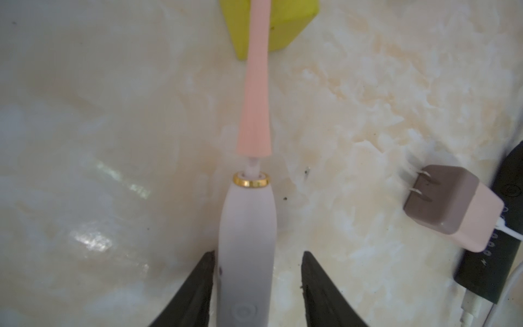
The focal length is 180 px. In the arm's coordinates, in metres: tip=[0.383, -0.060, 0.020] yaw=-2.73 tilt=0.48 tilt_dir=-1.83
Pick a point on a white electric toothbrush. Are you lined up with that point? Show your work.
White electric toothbrush: at (242, 308)
Where the gripper would land: (259, 263)
Gap right in the picture ≈ -0.013 m
Gap up in the picture ≈ -0.005 m
Picture right, in the arm's axes = (cos(yaw), sin(yaw)) = (cos(-2.73), sin(-2.73)) = (-0.916, -0.400)
Picture up, in the arm's axes = (-sin(yaw), cos(yaw)) = (0.400, -0.916)
Move = gap right × picture right + gap up × picture up = -0.013 × (-0.916, -0.400) + (-0.005) × (0.400, -0.916) = (0.010, 0.010) m
Target = tip + move = (0.383, -0.060) + (0.010, 0.010) = (0.393, -0.050) m
Distance to move = √(0.010² + 0.010²) = 0.014 m
Lined up (within 0.02 m)? 0.014 < 0.02, so yes
